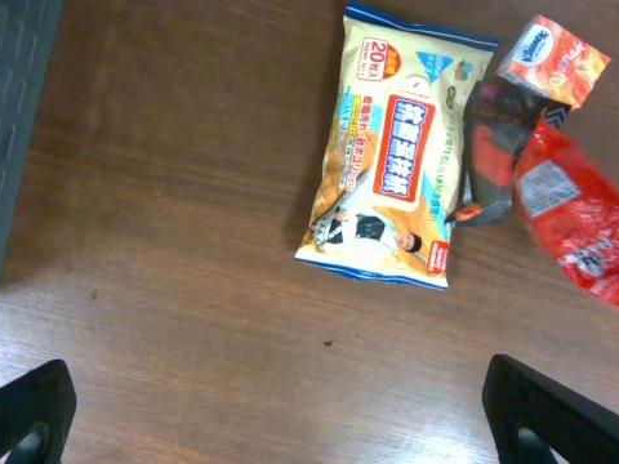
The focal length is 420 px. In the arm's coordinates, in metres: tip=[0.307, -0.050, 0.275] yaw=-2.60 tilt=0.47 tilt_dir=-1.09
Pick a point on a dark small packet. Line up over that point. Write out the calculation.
Dark small packet: at (503, 110)
Going straight down, the gripper lands at: (271, 273)
Error right in the image ≈ 0.200 m
Error up in the image ≈ 0.145 m
Image right, in the arm's axes = (cos(yaw), sin(yaw)) = (cos(-2.60), sin(-2.60)) = (-0.857, -0.516)
Image up, in the arm's axes = (-sin(yaw), cos(yaw)) = (0.516, -0.857)
Move = error right × image right + error up × image up = 0.200 × (-0.857, -0.516) + 0.145 × (0.516, -0.857) = (-0.097, -0.227) m
Goal = tip + move = (0.307, -0.050) + (-0.097, -0.227) = (0.210, -0.277) m
Distance to move = √((-0.097)² + (-0.227)²) = 0.247 m
Lined up already (within 0.02 m)? 0.247 ≥ 0.02, so no
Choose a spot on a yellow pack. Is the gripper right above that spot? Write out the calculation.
Yellow pack: at (377, 239)
Going straight down, the gripper lands at: (271, 273)
Error right in the image ≈ 0.087 m
Error up in the image ≈ 0.033 m
Image right, in the arm's axes = (cos(yaw), sin(yaw)) = (cos(-2.60), sin(-2.60)) = (-0.857, -0.516)
Image up, in the arm's axes = (-sin(yaw), cos(yaw)) = (0.516, -0.857)
Move = error right × image right + error up × image up = 0.087 × (-0.857, -0.516) + 0.033 × (0.516, -0.857) = (-0.058, -0.073) m
Goal = tip + move = (0.307, -0.050) + (-0.058, -0.073) = (0.249, -0.123) m
Distance to move = √((-0.058)² + (-0.073)²) = 0.093 m
Lined up (within 0.02 m)? 0.093 ≥ 0.02, so no
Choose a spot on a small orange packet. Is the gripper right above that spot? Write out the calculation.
Small orange packet: at (548, 44)
Going straight down, the gripper lands at: (271, 273)
Error right in the image ≈ 0.221 m
Error up in the image ≈ 0.189 m
Image right, in the arm's axes = (cos(yaw), sin(yaw)) = (cos(-2.60), sin(-2.60)) = (-0.857, -0.516)
Image up, in the arm's axes = (-sin(yaw), cos(yaw)) = (0.516, -0.857)
Move = error right × image right + error up × image up = 0.221 × (-0.857, -0.516) + 0.189 × (0.516, -0.857) = (-0.092, -0.276) m
Goal = tip + move = (0.307, -0.050) + (-0.092, -0.276) = (0.215, -0.326) m
Distance to move = √((-0.092)² + (-0.276)²) = 0.291 m
Lined up (within 0.02 m)? 0.291 ≥ 0.02, so no
